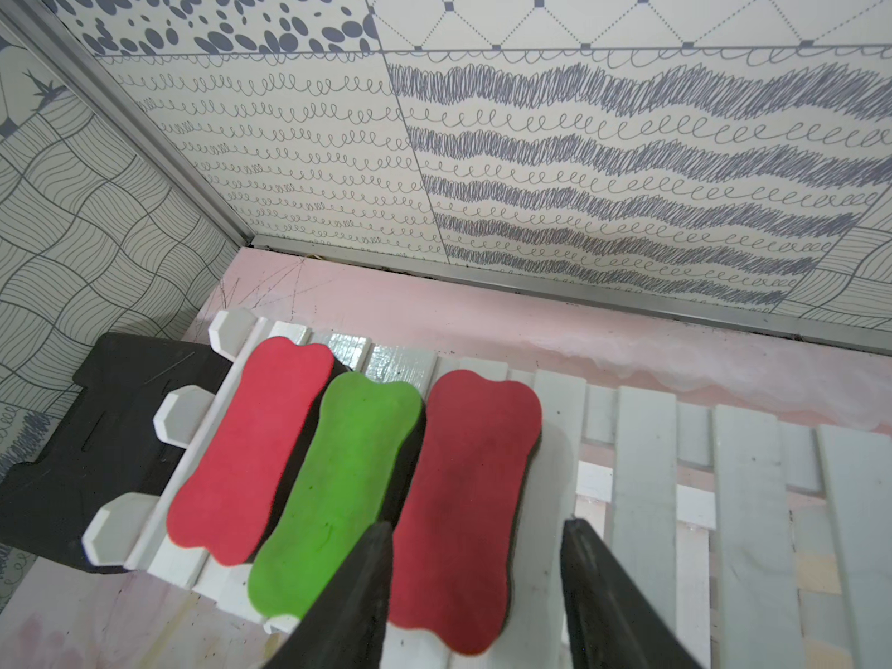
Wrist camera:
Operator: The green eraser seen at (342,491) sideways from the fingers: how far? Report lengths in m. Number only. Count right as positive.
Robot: -0.041
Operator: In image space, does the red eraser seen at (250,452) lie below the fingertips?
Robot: no
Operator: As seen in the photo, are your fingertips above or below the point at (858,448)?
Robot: below
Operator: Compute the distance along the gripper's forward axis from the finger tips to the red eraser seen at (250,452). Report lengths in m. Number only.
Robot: 0.034
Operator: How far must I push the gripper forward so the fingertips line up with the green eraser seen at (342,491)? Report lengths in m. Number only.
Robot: 0.020
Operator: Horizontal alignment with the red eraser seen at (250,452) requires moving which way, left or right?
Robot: left
